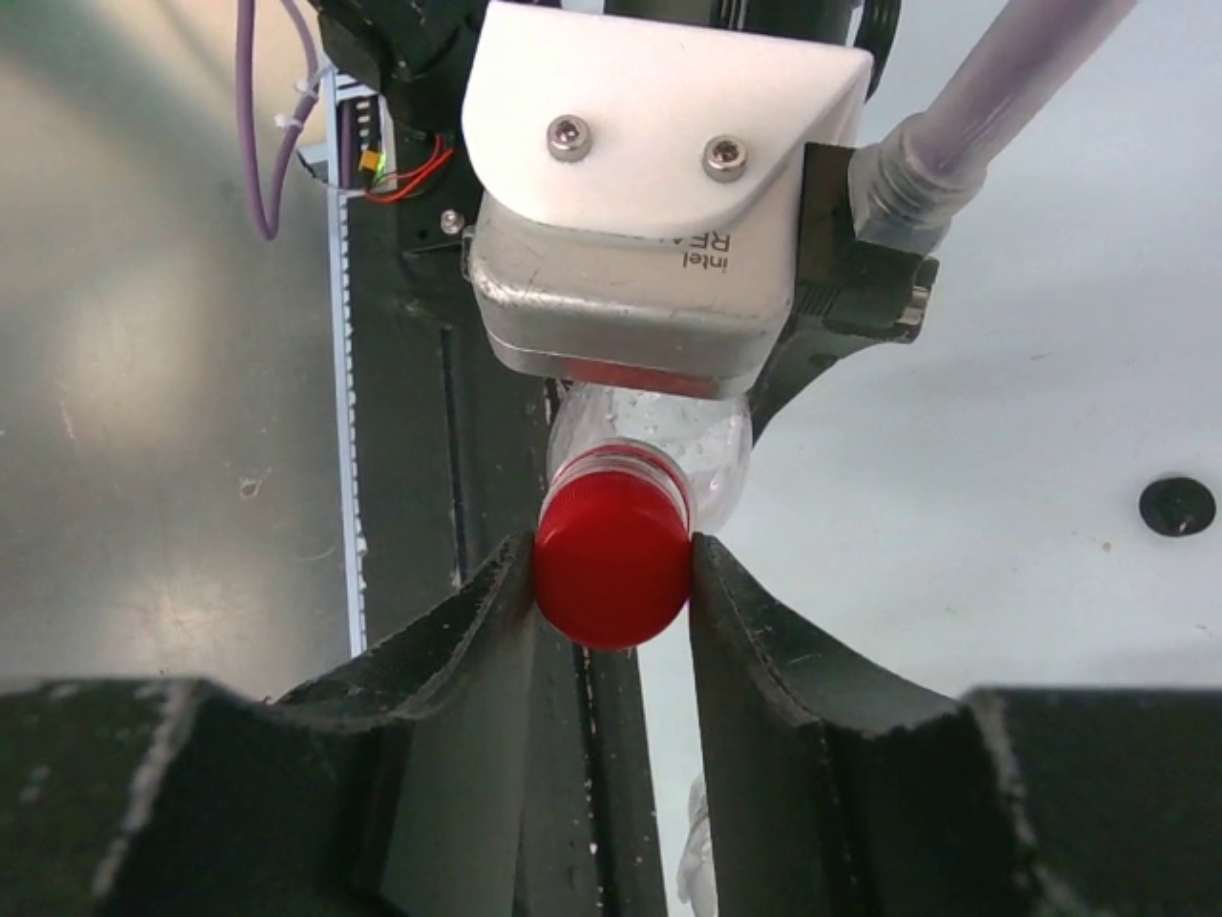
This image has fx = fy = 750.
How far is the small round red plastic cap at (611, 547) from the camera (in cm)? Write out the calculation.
Actual size: about 3.3 cm
Edges: (611, 470), (611, 648)
Size in pixels = 648 - 470 = 178 px
Depth = focal length * actual size / size in pixels = 750 * 3.3 / 178 = 13.9 cm
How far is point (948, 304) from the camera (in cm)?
41.0
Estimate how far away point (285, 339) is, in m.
0.457
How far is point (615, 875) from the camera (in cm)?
38.6
